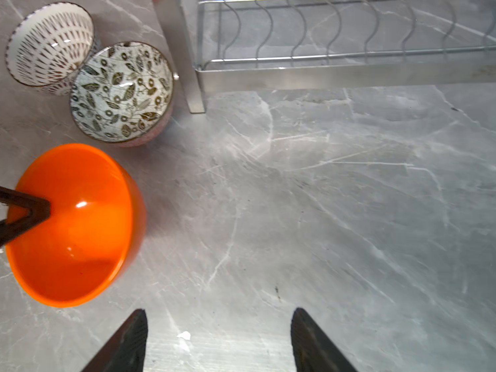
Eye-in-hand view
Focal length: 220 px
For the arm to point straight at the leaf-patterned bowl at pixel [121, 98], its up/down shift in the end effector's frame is 6.3 centimetres up.
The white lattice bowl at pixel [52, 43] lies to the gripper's left.
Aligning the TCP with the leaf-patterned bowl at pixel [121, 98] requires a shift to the left.
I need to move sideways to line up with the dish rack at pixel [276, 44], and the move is 7.3 centimetres right.
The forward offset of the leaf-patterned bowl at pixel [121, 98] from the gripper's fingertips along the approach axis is 24.2 centimetres.
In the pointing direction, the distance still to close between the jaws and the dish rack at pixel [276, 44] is 28.9 centimetres.
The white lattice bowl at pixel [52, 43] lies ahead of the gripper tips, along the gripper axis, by 28.8 centimetres.
